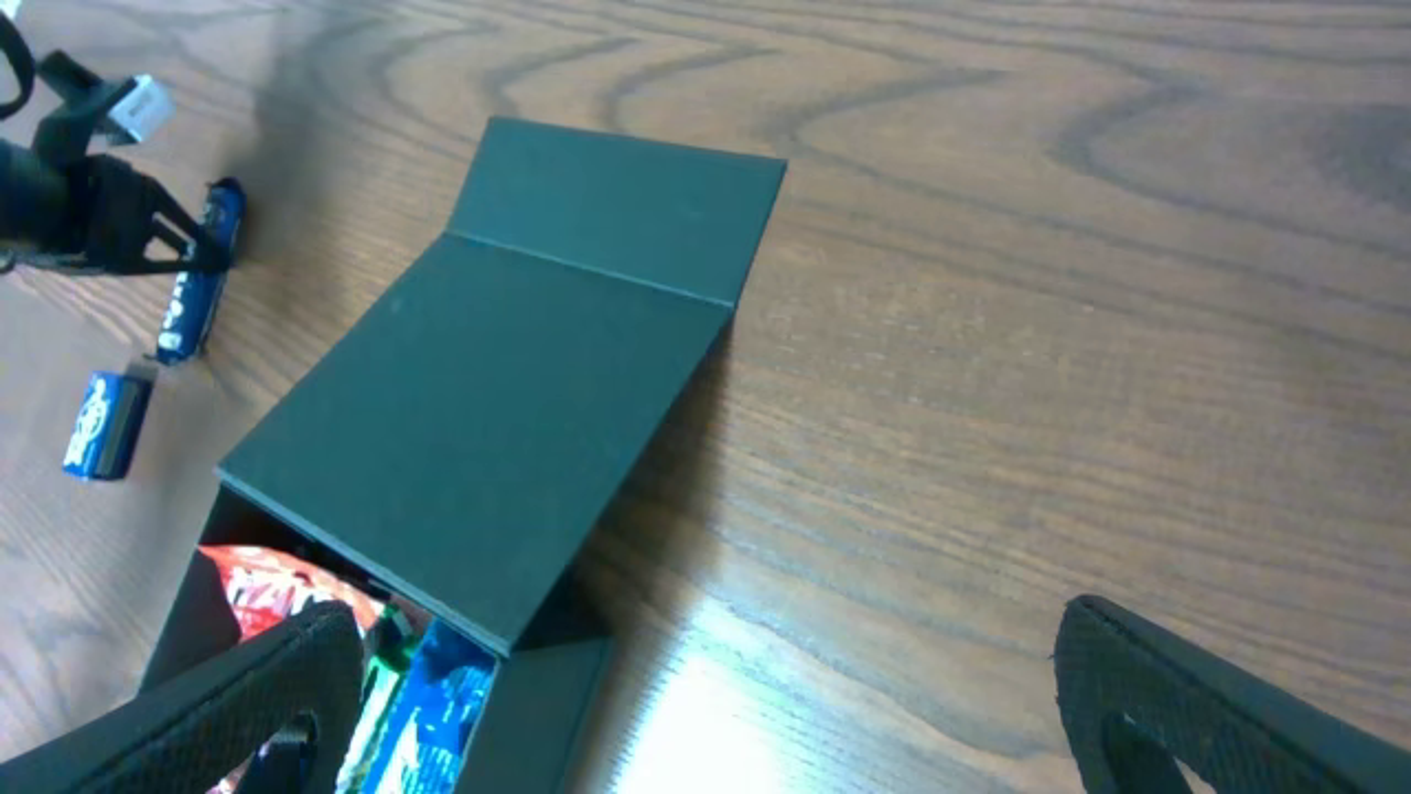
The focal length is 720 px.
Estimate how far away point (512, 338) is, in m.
0.37
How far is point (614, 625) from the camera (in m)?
0.34
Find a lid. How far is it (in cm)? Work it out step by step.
Pixel: (444, 453)
Edge pixels: (362, 564), (638, 141)
Apparent size = √((638 − 362)² + (564 − 141)²) = 505 px
Real size ≈ 25.4 cm
Distance = focal length × real size ÷ apparent size = 720 × 25.4 ÷ 505 = 36.2 cm
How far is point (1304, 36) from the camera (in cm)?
27.4
